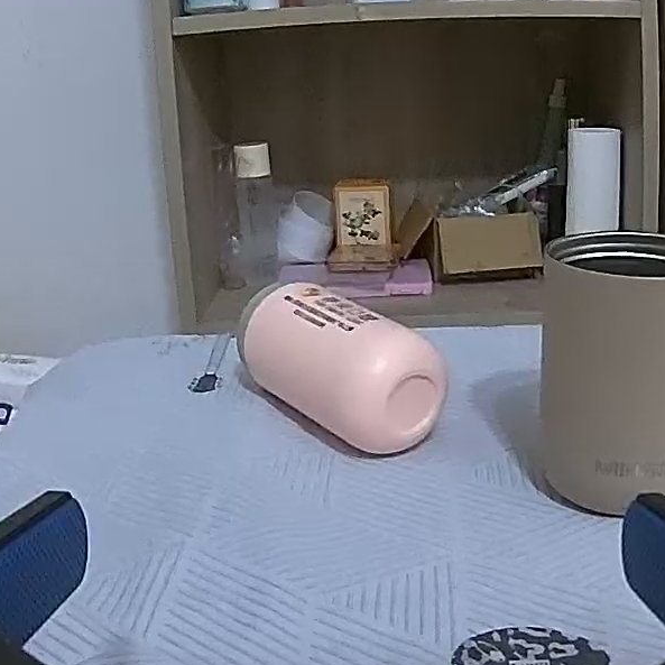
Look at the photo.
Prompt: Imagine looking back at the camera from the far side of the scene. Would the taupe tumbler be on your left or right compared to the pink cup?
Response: left

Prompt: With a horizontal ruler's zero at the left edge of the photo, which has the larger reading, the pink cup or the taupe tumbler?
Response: the taupe tumbler

